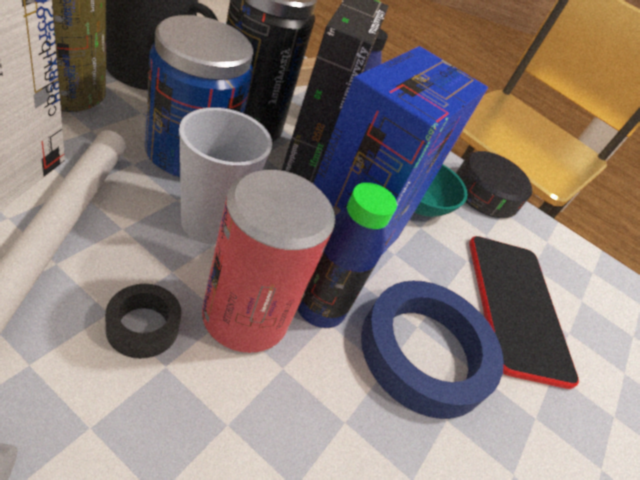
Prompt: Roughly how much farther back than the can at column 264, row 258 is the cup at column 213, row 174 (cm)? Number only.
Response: 7.1

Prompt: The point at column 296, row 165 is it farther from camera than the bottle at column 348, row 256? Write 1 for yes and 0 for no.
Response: 1

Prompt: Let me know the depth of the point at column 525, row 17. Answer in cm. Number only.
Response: 375.6

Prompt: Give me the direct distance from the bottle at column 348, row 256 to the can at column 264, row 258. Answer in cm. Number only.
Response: 7.3

